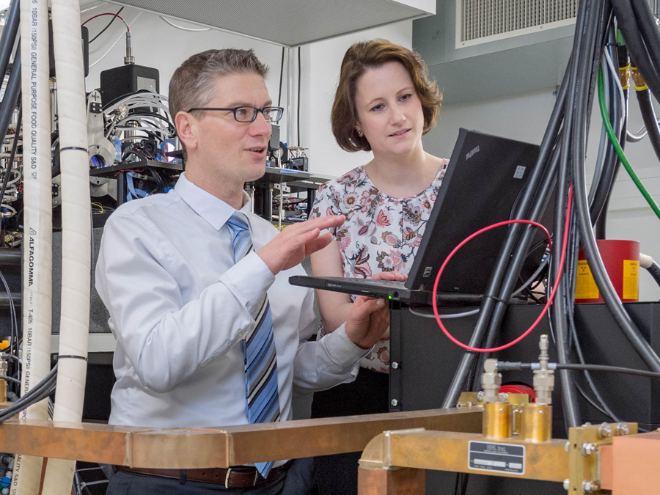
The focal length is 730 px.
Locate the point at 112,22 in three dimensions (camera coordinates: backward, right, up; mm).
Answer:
(-3682, -1099, 1138)

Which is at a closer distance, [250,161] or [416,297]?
[416,297]

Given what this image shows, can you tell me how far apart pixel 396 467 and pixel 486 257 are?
17.7 inches

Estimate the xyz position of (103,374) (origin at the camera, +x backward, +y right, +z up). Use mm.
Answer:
(-1964, -610, -342)

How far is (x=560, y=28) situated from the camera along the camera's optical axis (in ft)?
11.4

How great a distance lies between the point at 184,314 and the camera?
1.03 meters

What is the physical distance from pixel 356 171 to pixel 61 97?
96cm

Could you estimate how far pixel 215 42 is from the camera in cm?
380

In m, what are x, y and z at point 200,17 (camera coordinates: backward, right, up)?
(-2.65, -0.47, 0.83)

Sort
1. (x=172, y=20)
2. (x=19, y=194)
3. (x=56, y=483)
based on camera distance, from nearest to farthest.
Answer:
(x=56, y=483) → (x=19, y=194) → (x=172, y=20)

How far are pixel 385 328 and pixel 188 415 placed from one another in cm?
37

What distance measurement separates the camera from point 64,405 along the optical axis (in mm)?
743

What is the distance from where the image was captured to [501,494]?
2.54 feet

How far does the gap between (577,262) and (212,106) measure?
2.38ft

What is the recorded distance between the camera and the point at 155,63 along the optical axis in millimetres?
3672

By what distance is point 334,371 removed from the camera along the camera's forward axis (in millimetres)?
1312

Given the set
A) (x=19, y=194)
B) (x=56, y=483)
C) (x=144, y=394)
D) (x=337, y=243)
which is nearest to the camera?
(x=56, y=483)

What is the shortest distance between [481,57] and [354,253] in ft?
8.49

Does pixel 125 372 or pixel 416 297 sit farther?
pixel 125 372

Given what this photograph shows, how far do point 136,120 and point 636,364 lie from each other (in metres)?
1.92

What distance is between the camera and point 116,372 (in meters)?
1.21

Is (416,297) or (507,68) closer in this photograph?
(416,297)

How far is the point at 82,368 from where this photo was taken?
763 millimetres
